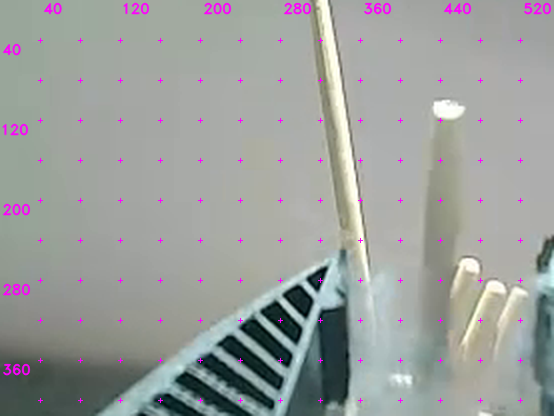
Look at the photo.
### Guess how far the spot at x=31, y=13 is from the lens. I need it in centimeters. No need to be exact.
The camera is 35 centimeters from the spot at x=31, y=13.

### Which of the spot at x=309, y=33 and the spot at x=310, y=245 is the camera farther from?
The spot at x=310, y=245 is deeper.

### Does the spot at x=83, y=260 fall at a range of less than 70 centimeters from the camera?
Yes

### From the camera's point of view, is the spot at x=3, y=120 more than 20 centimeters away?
Yes

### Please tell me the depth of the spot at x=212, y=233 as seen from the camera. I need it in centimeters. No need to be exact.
That's 42 centimeters.

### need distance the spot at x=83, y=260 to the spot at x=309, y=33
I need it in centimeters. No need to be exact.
It comes to 15 centimeters.

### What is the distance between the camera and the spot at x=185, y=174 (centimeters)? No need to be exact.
Estimated at 40 centimeters.

